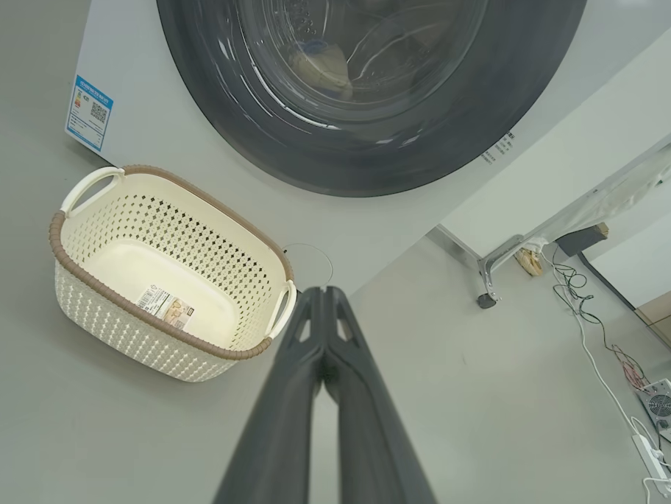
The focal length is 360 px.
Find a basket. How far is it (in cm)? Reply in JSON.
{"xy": [157, 250], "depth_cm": 58.8}
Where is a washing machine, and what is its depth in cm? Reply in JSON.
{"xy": [337, 102], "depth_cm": 51.7}
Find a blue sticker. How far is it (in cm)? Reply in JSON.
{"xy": [91, 104], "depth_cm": 56.6}
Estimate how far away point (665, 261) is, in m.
3.258
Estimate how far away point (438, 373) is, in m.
0.881
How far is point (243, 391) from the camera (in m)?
0.542
